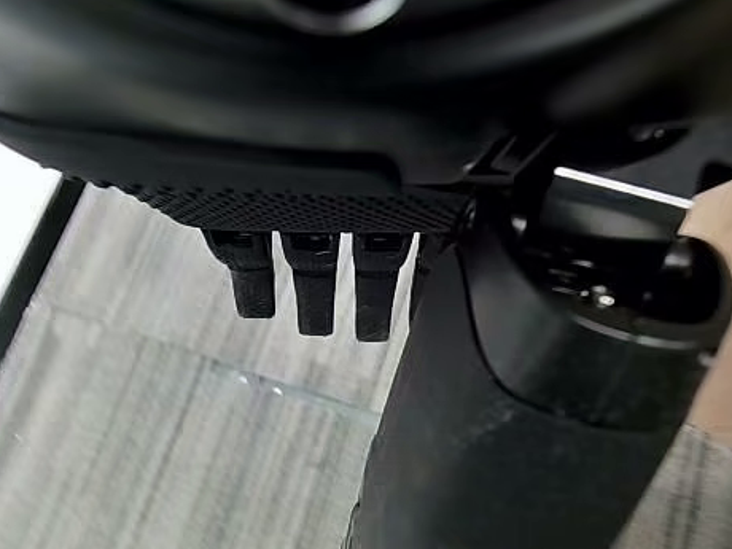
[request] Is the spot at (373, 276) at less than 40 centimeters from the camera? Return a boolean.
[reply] True
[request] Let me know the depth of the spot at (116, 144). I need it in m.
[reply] About 0.058 meters
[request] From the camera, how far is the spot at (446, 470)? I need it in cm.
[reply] About 6.9 centimeters
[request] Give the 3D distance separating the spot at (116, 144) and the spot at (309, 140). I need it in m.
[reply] About 0.023 meters
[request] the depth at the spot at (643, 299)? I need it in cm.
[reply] About 6.3 centimeters
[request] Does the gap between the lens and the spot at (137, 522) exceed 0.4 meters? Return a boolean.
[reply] True
